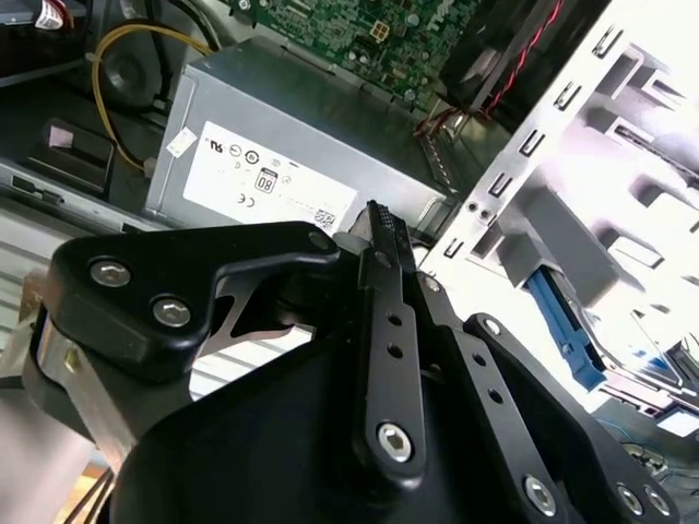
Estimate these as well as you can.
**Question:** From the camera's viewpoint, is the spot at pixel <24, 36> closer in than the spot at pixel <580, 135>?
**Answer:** yes

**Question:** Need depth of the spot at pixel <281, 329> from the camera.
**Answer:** 111 millimeters

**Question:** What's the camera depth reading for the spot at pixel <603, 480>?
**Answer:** 78 millimeters

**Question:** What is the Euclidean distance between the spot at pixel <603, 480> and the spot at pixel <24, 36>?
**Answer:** 336 millimeters

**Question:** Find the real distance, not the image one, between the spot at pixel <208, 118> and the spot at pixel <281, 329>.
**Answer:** 127 millimeters

